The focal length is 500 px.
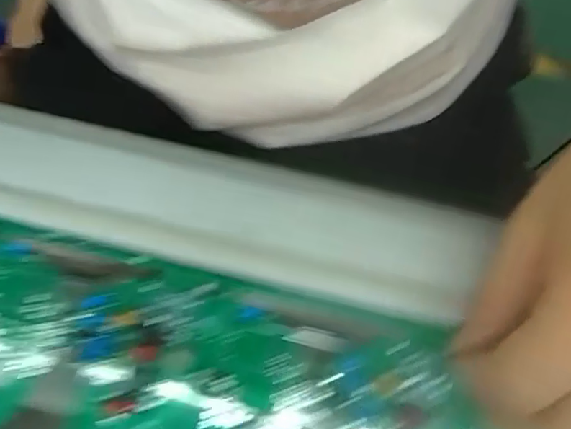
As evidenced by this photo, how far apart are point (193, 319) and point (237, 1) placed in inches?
5.77

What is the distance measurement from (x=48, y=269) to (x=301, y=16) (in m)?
0.164

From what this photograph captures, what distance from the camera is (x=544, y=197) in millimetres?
166

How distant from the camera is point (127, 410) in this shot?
202mm

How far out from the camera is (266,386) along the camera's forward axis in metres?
0.205

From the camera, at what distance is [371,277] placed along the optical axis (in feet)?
0.918

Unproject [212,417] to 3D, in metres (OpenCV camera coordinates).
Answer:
(-0.028, 0.078, 0.201)

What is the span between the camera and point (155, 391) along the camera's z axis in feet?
0.668

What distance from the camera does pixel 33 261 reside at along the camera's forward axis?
219 millimetres

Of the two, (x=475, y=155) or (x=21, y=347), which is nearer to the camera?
(x=21, y=347)

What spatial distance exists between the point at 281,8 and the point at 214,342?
0.509 ft

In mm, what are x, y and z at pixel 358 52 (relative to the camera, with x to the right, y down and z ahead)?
(40, -89, 268)

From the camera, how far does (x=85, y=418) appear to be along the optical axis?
0.201 meters

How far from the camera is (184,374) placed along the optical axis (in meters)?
0.205

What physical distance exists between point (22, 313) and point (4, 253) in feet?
0.092

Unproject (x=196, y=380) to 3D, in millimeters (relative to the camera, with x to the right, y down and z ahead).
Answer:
(-35, 65, 204)

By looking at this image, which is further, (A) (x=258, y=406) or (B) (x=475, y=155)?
(B) (x=475, y=155)

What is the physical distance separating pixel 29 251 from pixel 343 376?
0.467ft

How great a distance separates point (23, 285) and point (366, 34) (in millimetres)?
205

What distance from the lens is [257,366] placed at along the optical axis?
20.7 cm
